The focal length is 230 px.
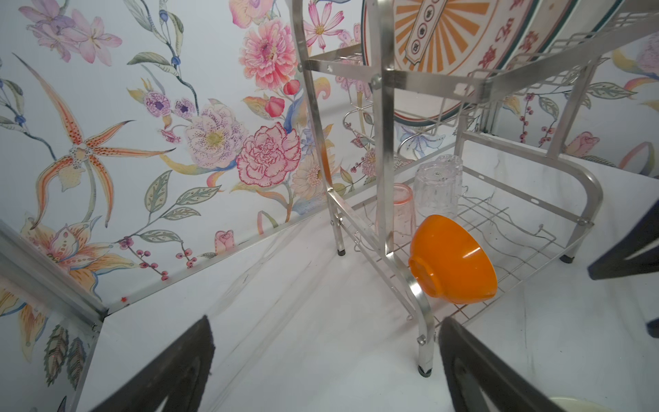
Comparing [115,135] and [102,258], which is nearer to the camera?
[115,135]

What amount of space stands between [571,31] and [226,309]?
56.3 cm

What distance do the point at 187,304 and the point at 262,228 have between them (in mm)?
219

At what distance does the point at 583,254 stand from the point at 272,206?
607 mm

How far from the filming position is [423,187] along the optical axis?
0.391m

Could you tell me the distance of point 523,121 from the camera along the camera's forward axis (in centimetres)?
73.6

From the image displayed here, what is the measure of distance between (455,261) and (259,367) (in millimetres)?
305

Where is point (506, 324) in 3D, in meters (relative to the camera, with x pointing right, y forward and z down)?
(0.256, 0.328, 0.165)

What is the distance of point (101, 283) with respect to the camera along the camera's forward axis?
0.470 metres

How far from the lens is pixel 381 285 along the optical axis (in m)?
0.409

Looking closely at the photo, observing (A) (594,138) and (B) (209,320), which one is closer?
(B) (209,320)

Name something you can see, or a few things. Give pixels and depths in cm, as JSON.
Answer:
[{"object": "rack", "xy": [385, 160], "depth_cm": 20.2}, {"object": "orange sunburst plate", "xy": [457, 35], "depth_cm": 20.5}, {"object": "dark-rimmed plate", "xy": [514, 46], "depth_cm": 15.5}]

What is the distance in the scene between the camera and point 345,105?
22.80 inches

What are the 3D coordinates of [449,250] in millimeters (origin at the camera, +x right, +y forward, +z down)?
(146, 275, 56)

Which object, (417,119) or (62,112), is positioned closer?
(417,119)

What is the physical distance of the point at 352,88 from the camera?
568mm

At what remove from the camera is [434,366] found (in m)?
0.306

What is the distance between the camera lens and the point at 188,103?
16.58 inches
